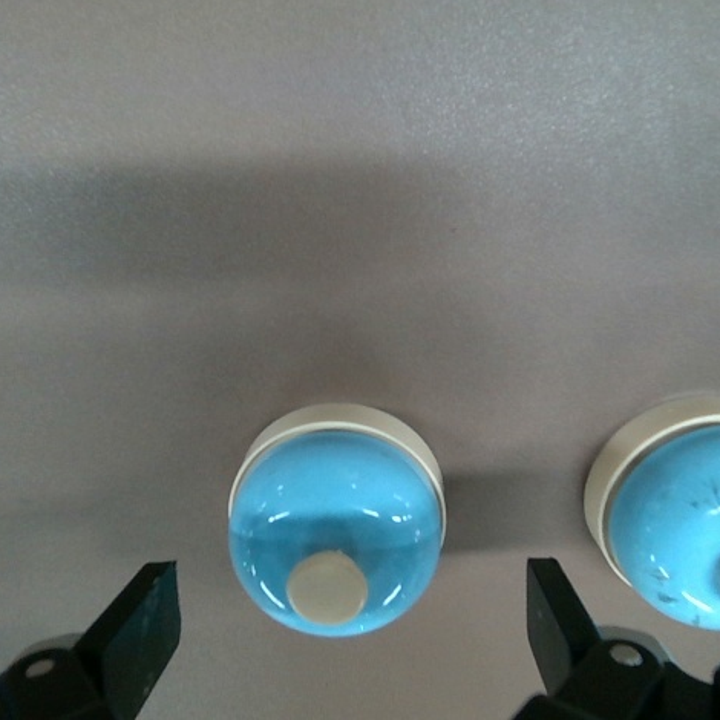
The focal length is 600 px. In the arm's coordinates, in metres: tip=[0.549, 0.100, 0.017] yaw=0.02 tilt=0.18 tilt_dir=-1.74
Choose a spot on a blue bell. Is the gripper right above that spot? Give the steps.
Blue bell: pixel (337, 540)
Going straight down, the gripper lands at: (352, 570)
Gap right in the image ~ -0.002 m
Gap up in the image ~ 0.021 m
Image right, in the arm's axes = (cos(yaw), sin(yaw)) = (cos(0.02), sin(0.02)) = (1.000, 0.020)
Image up, in the arm's axes = (-sin(yaw), cos(yaw)) = (-0.020, 1.000)
Move = gap right * image right + gap up * image up = -0.002 * (1.000, 0.020) + 0.021 * (-0.020, 1.000) = (-0.002, 0.021) m
New position = tip + move = (0.549, 0.100) + (-0.002, 0.021) = (0.547, 0.121) m
Length of the move = sqrt((-0.002)**2 + 0.021**2) = 0.021 m
Lined up (within 0.02 m)? 0.021 >= 0.02, so no
